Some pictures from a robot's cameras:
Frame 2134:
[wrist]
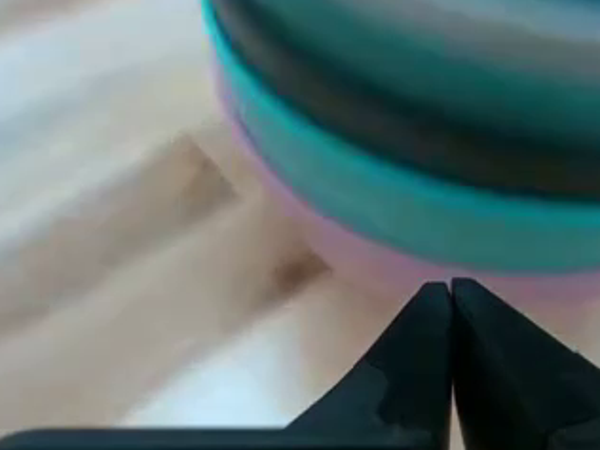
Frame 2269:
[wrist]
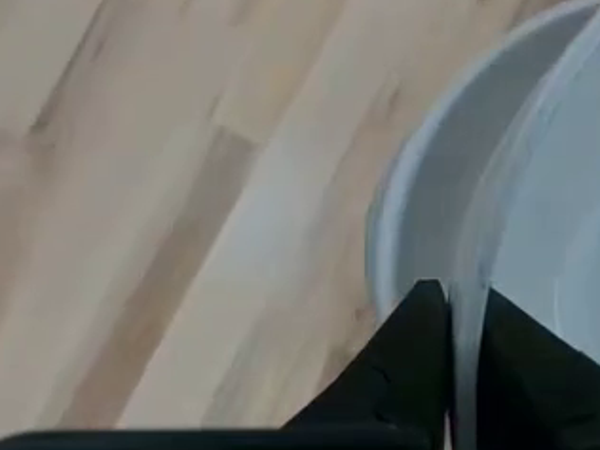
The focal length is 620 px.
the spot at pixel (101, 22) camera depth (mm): 391
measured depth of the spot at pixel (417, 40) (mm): 366
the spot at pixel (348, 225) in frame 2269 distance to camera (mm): 370
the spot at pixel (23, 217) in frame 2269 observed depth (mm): 395
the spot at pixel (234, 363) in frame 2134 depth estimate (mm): 198
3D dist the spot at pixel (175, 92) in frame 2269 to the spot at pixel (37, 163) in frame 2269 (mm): 94
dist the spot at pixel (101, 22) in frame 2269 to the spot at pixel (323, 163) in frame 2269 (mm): 162
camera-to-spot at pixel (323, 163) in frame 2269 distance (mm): 373
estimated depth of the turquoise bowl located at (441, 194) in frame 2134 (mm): 133
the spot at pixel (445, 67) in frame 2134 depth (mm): 109
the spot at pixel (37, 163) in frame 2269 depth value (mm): 394
